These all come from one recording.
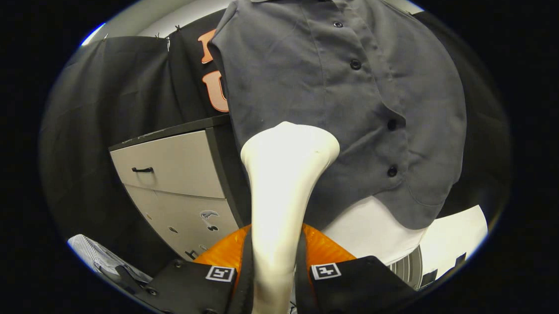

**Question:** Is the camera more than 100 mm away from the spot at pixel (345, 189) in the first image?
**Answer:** yep

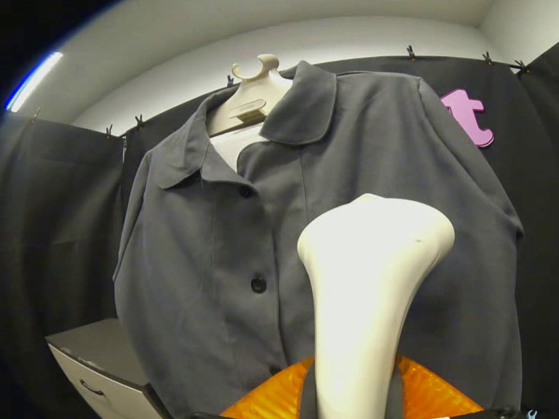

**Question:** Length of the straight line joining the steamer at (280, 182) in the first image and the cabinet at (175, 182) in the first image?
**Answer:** about 322 mm

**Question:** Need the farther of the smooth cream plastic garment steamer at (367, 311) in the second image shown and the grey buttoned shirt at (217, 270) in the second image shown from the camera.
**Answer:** the grey buttoned shirt

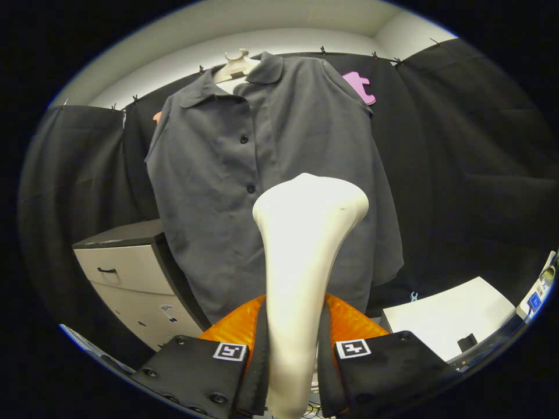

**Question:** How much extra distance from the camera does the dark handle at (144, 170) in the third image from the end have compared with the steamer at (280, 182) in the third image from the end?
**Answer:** about 208 mm

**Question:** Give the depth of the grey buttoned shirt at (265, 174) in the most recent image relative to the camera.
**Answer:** about 311 mm

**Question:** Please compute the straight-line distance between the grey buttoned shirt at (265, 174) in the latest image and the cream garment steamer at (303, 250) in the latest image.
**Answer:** about 219 mm

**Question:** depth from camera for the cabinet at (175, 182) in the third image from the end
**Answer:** about 326 mm

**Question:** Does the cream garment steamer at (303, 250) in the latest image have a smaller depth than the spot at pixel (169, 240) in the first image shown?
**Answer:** yep

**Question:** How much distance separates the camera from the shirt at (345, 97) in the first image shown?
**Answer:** about 195 mm

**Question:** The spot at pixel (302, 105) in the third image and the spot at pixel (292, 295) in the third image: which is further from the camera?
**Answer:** the spot at pixel (302, 105) in the third image

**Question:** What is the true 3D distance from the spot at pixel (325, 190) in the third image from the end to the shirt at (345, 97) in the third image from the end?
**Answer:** about 158 mm

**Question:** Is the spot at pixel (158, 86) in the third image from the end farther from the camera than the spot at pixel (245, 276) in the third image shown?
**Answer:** yep

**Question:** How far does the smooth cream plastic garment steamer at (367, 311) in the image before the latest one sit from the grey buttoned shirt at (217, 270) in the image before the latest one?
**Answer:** about 179 mm

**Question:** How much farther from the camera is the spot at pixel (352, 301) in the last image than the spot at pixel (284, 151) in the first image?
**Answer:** 180 mm

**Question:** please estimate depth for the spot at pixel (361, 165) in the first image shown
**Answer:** about 216 mm

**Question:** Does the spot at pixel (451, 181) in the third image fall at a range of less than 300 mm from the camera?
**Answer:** nope

